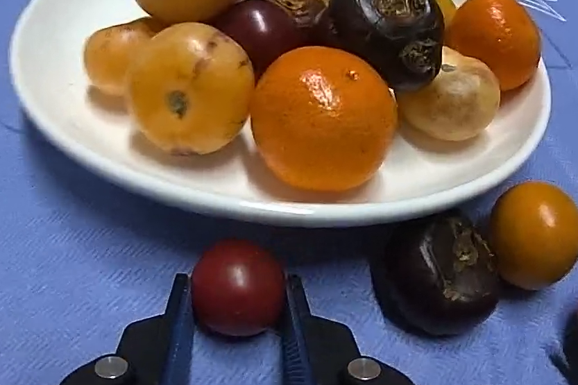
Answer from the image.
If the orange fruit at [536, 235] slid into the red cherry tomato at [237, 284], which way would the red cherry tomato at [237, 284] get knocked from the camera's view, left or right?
left
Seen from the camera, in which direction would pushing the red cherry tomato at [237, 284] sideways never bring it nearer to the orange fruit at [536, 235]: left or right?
left
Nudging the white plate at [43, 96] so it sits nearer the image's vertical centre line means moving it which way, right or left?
right
